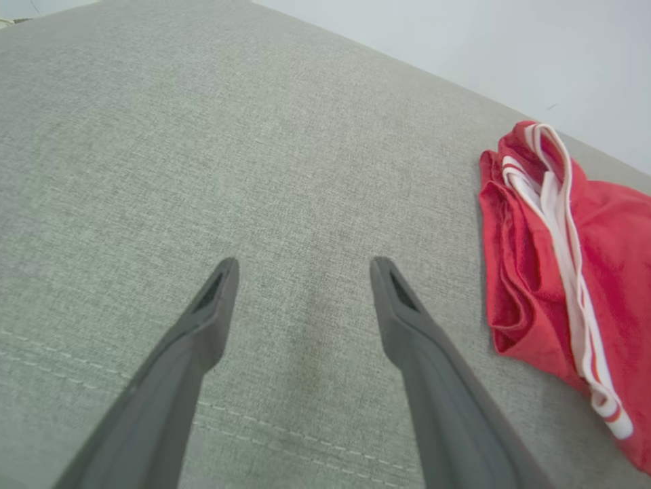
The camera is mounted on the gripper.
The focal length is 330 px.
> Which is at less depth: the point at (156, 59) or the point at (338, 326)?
the point at (338, 326)
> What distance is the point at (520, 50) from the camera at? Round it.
~51cm
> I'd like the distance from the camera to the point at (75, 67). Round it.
~18cm
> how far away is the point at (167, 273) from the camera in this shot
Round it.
~13cm
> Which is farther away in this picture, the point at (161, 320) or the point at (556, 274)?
the point at (556, 274)
